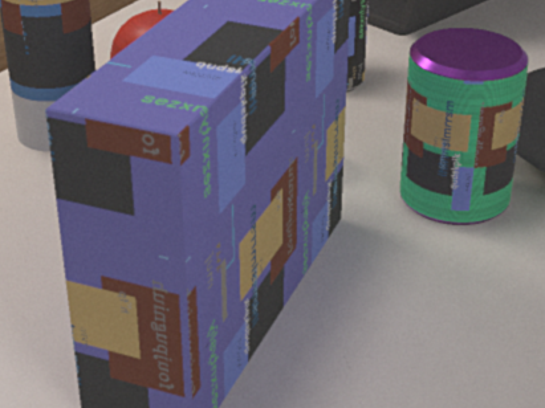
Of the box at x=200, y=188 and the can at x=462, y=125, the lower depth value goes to the box.
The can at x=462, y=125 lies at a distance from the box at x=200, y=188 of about 9.3 in.
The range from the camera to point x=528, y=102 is 31.9 in.
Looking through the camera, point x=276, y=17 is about 21.4 in away.
